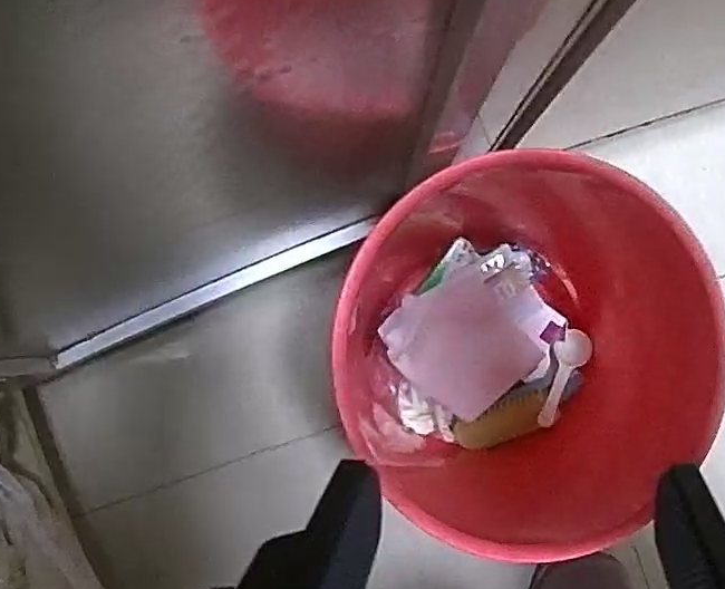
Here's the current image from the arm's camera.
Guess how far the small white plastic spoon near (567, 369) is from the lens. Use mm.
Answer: 456 millimetres.
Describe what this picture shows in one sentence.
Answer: A round red bin holding some paper, wrappers and a small white spoon stands on a tiled floor beside a shiny metallic panel, with two dark gripper fingers at the bottom of the view.
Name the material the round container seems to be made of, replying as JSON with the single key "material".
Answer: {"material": "plastic"}
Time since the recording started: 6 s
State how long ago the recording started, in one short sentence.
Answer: The recording started 6 seconds ago.
